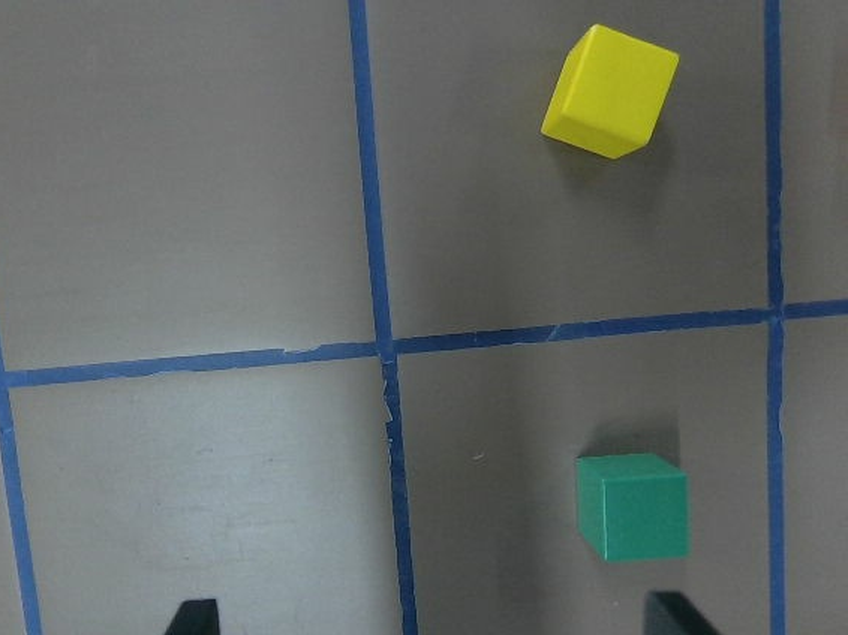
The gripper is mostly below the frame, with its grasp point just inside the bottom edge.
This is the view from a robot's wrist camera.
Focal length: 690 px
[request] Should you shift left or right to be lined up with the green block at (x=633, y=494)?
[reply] right
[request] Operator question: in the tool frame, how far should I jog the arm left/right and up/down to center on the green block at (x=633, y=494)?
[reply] right by 13.2 cm; down by 4.3 cm
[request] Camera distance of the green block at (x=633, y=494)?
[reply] 38.9 cm
